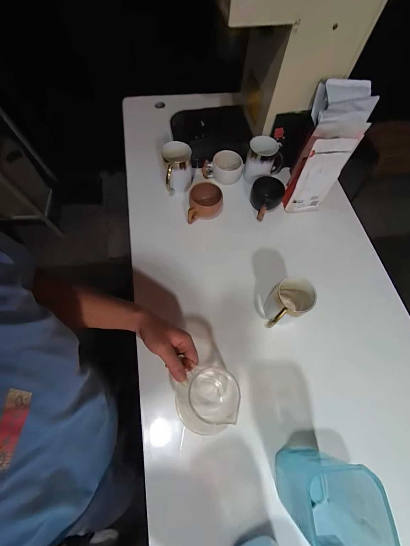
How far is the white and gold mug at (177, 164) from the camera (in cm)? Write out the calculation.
Edge pixels: (174, 140), (181, 193)
Real size: about 13.7 cm
Apparent size = sqrt((181 - 174)^2 + (193 - 140)^2) = 53 px
Focal length: about 250 px
Depth = focal length * real size / apparent size = 250 * 13.7 / 53 = 64.6 cm
